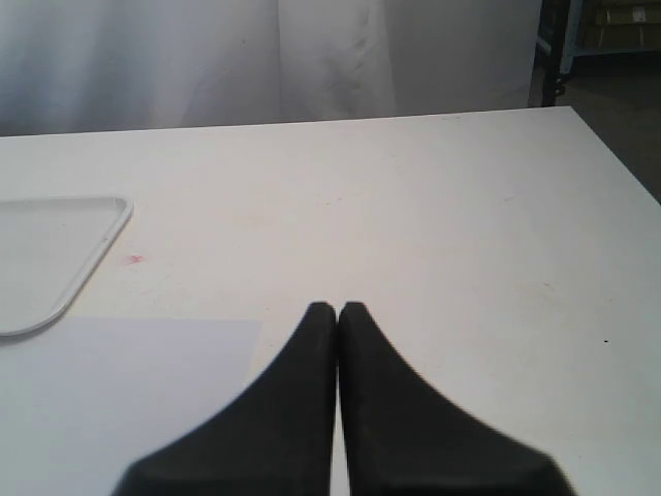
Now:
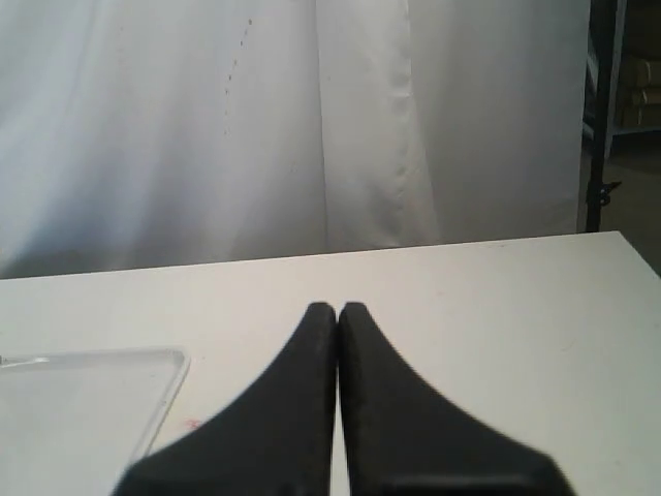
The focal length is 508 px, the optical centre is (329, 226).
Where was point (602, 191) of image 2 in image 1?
[558, 81]
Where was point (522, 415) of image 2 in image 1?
[462, 249]
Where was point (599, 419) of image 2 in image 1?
[534, 251]
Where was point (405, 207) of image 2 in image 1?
[363, 85]
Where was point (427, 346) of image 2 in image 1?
[376, 197]
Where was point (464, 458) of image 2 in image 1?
on the gripper
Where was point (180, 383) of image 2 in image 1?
[123, 226]
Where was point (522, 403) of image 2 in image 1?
[463, 240]
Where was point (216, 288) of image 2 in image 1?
[162, 149]
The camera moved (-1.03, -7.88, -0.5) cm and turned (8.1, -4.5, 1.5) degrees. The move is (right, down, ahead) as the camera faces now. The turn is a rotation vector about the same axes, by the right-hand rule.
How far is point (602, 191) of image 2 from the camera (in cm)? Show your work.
Match in image 1: (558, 81)
Lens distortion: small
Without the rotation = (558, 81) rotated by (-8.1, 4.5, -1.5) degrees = (597, 146)
Shift in y = 146 - 191 = -45 px
Pixels from centre = 146 - 226 = -80 px
Depth = (focal length * move down - pixels from centre * move ahead) / shift = (508 * (-7.88) - (-80) * (-0.5)) / (-45) = (-4003.04 - 40) / (-45) = -4043.04 / (-45) = 89.8 cm
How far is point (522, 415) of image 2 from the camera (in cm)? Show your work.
Match in image 1: (462, 249)
Lens distortion: small
Without the rotation = (462, 249) rotated by (-8.1, 4.5, -1.5) degrees = (510, 319)
Shift in y = 319 - 415 = -96 px
Pixels from centre = 319 - 226 = 93 px
Depth = (focal length * move down - pixels from centre * move ahead) / shift = (508 * (-7.88) - 93 * (-0.5)) / (-96) = (-4003.04 - (-46.5)) / (-96) = -3956.54 / (-96) = 41.2 cm
